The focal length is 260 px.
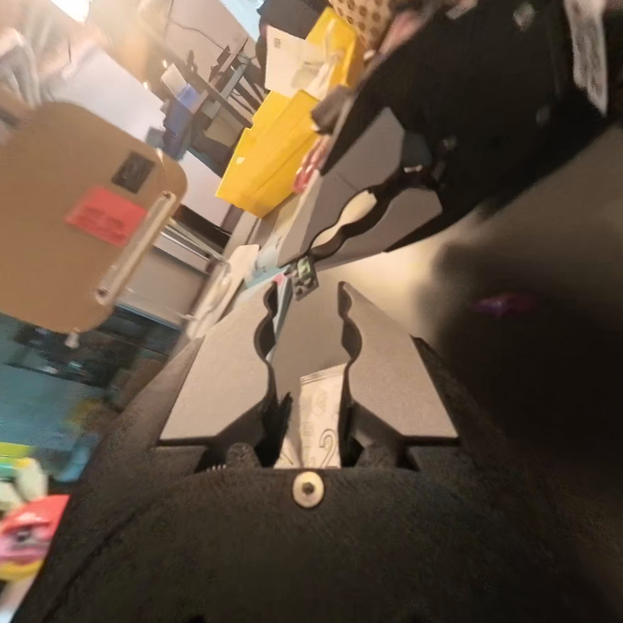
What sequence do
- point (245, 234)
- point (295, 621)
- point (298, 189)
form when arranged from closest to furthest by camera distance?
point (295, 621) < point (298, 189) < point (245, 234)

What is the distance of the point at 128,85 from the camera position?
14.358 feet

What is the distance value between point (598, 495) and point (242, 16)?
21.539 ft

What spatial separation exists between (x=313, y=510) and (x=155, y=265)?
446.1cm

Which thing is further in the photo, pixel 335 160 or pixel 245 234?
pixel 245 234

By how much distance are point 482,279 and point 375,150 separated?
0.092 m

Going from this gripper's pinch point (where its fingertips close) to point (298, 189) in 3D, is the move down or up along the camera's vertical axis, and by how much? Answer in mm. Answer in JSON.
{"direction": "up", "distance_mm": 99}

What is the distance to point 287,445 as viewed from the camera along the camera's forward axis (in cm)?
19.9

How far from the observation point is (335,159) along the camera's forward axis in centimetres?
12.7

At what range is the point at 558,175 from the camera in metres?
0.145

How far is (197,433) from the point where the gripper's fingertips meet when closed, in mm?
103

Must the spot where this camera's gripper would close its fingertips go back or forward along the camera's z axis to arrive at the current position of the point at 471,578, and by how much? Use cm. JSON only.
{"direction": "back", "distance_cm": 11.2}

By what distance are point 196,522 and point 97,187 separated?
0.553 m

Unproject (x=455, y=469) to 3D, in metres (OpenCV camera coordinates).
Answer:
(0.031, 0.034, 0.057)

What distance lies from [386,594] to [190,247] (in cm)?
488.2

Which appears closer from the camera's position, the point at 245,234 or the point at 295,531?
the point at 295,531

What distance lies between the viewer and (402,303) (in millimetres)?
184

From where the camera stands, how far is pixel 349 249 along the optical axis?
158mm

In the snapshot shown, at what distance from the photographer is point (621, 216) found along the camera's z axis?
116 millimetres

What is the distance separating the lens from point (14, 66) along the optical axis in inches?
95.43

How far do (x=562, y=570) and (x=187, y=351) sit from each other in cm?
9.9

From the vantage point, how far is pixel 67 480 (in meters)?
3.915

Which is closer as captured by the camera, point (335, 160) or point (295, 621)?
point (295, 621)

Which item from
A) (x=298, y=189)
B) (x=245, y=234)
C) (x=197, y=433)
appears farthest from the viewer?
(x=245, y=234)

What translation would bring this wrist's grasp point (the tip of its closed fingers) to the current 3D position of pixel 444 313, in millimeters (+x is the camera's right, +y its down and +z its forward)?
(80, 16, 5)

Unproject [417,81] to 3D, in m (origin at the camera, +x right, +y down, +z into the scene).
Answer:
(0.045, -0.097, 0.110)

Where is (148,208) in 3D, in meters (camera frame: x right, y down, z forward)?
(-0.279, -0.177, 0.447)
